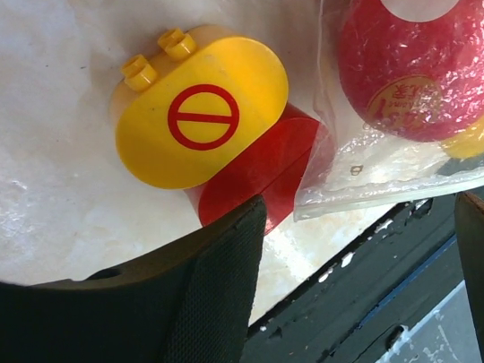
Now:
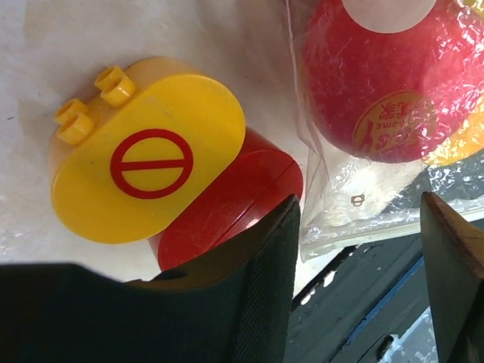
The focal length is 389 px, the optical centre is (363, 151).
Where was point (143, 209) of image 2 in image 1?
[192, 159]
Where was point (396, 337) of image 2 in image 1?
[406, 329]
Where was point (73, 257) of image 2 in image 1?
[120, 205]
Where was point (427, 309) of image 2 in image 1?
[438, 305]
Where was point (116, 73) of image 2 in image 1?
[178, 34]
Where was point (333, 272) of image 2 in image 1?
[352, 254]
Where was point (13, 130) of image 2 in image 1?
[84, 79]
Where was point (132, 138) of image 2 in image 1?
[189, 90]
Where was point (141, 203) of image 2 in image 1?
[190, 152]
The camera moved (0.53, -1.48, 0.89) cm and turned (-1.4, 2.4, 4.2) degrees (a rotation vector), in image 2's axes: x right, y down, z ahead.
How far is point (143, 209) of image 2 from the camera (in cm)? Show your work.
Same point in image 1: (192, 159)
Lens distortion: small
Corrected for the turn = (192, 159) rotated by (1.4, -2.4, -4.2) degrees = (173, 163)
Parallax in y = 163 - 209 = -46 px
Pixels from centre = 163 - 151 = 12 px
Depth = (focal length * move down - pixels from centre * move ahead) / parallax = (389 * (-1.48) - 12 * 0.89) / (-46) = (-575.72 - 10.68) / (-46) = -586.4 / (-46) = 12.7 cm
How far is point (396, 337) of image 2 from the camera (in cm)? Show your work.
Same point in image 1: (406, 329)
Lens distortion: small
Corrected for the turn = (406, 329) rotated by (1.4, -2.4, -4.2) degrees = (402, 314)
Parallax in y = 314 - 337 = -23 px
Pixels from centre = 314 - 151 = 163 px
Depth = (focal length * move down - pixels from centre * move ahead) / parallax = (389 * (-1.48) - 163 * 0.89) / (-23) = (-575.72 - 145.07) / (-23) = -720.79 / (-23) = 31.3 cm
